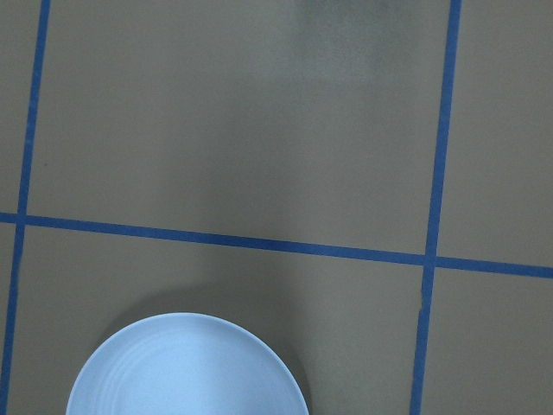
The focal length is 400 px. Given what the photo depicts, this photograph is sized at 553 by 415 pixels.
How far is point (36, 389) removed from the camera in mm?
403

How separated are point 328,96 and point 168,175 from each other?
173 millimetres

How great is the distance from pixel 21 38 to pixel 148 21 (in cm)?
13.6

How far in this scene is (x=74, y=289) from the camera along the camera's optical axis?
400 mm

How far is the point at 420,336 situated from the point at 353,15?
1.007 feet

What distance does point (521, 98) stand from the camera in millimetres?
362

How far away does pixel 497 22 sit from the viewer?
1.197ft

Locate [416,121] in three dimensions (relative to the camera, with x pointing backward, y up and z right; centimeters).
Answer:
(-37.0, 7.8, 13.0)

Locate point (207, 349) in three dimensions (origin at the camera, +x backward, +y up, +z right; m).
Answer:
(-0.382, -0.138, -0.066)

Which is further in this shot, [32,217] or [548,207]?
[32,217]

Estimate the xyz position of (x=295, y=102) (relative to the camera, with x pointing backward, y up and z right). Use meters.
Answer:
(-0.381, 0.099, 0.018)

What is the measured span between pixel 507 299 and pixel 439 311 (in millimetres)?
62

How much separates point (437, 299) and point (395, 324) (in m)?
0.045

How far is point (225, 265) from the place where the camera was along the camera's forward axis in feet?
1.269

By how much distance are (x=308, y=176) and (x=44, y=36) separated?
0.305 m

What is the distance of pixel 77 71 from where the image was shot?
1.317ft

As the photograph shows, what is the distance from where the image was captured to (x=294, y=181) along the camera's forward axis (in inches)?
14.97

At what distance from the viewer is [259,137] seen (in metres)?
0.384

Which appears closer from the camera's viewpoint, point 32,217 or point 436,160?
point 436,160

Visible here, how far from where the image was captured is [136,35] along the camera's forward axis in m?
0.396
